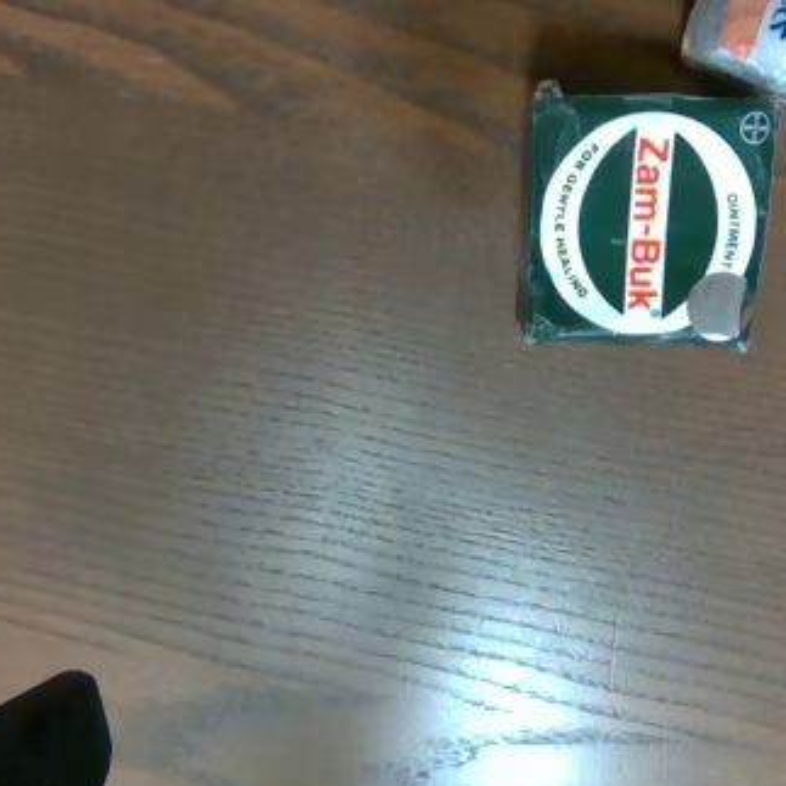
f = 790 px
Query: How far is the square dark-green Zam-Buk ointment box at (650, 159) from where the fingertips are? Use cm. Format: JSON
Result: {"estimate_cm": 15.3}
